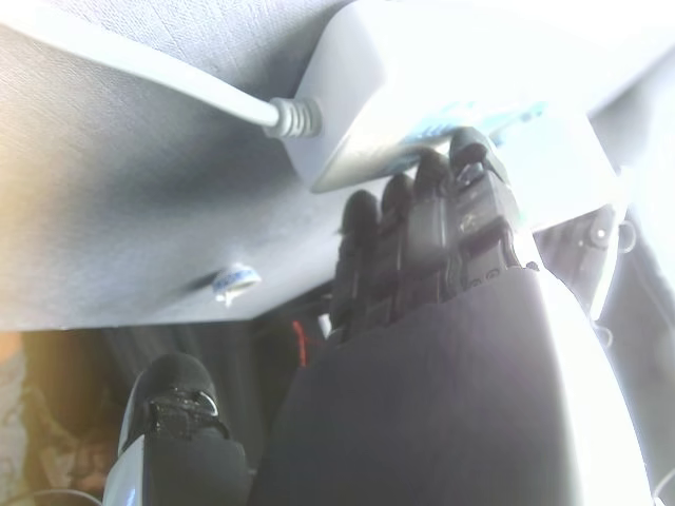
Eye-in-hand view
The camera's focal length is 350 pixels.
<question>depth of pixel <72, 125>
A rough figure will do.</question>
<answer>10 cm.</answer>
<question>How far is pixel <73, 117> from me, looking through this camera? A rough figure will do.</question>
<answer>10 cm.</answer>
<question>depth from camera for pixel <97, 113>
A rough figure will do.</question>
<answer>11 cm.</answer>
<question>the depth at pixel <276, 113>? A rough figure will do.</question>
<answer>12 cm.</answer>
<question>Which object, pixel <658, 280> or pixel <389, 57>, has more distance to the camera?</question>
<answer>Pixel <658, 280>.</answer>
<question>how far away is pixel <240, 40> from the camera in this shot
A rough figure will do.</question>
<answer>11 cm.</answer>
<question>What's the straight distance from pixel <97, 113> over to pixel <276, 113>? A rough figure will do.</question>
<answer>5 cm.</answer>
